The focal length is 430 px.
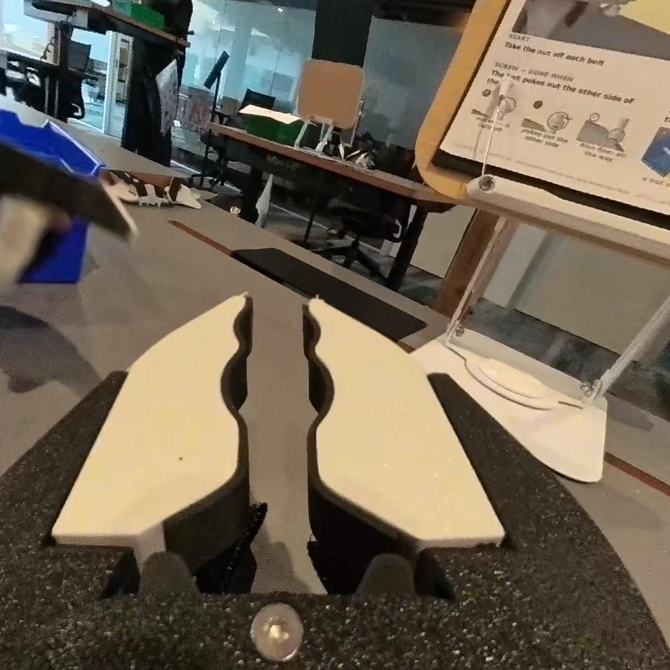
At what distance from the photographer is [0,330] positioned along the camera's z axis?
254 millimetres

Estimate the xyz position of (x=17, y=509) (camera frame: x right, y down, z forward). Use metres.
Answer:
(-0.049, 0.027, 0.059)

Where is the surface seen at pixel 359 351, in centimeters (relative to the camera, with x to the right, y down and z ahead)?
(0.5, 0.4, 10.2)

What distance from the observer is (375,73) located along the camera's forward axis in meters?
4.029

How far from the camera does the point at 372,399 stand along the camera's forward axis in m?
0.089

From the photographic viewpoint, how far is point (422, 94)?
386.7 centimetres

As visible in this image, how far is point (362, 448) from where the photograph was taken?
0.254 feet

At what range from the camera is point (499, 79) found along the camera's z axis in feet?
1.276

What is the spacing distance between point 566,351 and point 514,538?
343.2cm

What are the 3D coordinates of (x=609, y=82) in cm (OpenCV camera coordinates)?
(20.7, -19.6, 36.8)

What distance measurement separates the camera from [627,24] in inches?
14.38

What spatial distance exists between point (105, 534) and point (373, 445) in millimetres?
46

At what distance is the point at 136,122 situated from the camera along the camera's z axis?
10.238ft

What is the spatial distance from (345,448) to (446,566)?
2.4 centimetres

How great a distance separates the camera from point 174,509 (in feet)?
0.205

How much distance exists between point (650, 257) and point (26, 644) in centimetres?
42.0
